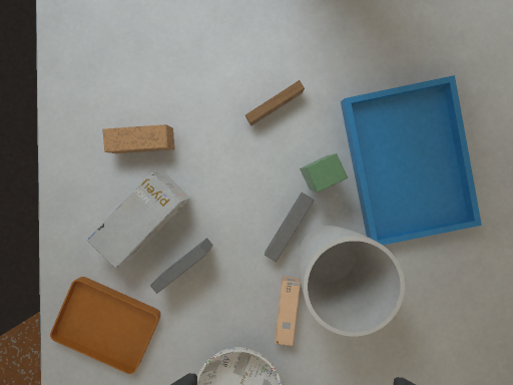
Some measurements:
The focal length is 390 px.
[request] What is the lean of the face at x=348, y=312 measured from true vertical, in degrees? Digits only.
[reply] 3
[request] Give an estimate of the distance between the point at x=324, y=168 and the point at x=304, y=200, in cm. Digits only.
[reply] 6
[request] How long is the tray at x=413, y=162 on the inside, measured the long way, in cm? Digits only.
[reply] 14
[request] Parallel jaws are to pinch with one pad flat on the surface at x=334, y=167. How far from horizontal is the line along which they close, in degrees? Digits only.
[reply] 90
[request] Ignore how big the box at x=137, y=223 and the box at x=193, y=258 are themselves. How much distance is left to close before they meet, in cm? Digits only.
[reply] 3
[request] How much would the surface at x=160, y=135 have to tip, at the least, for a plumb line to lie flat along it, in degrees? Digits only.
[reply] 88
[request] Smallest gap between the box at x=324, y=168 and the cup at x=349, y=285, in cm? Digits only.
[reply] 4
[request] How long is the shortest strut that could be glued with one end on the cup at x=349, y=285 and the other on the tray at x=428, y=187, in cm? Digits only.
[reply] 1
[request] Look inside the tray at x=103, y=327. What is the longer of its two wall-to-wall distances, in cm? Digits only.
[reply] 10
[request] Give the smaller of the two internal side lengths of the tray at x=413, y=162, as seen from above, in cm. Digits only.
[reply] 10
